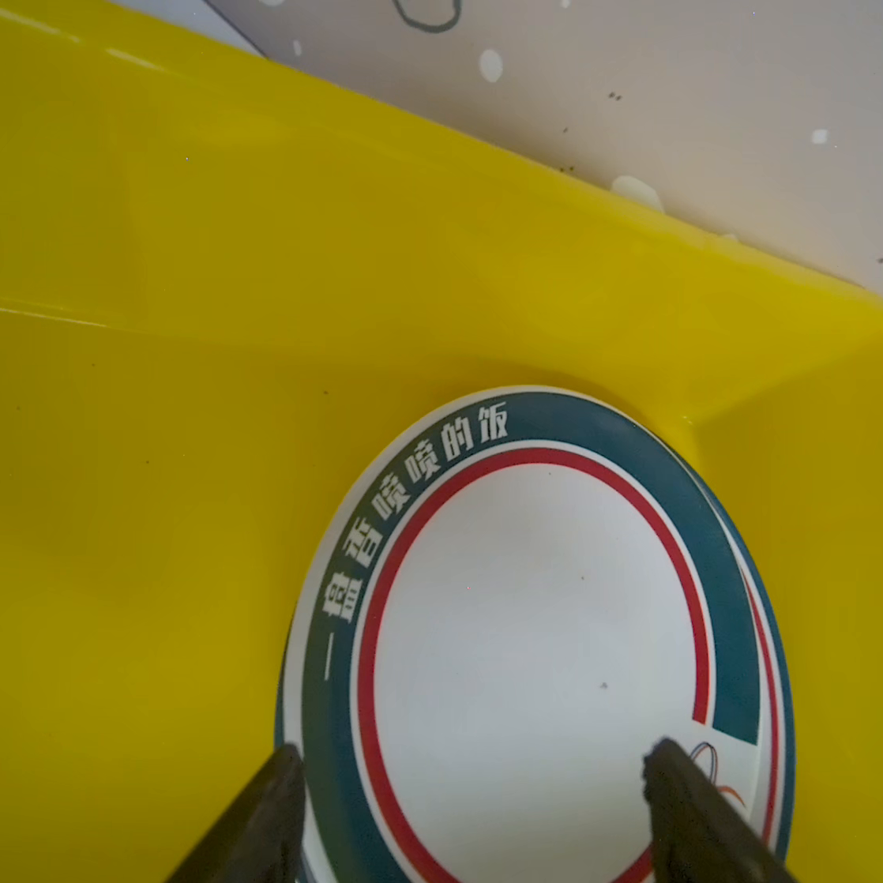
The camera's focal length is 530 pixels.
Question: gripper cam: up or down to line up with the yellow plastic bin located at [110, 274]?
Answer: up

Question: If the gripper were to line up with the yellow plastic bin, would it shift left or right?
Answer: left

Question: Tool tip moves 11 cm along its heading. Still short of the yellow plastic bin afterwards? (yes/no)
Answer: no

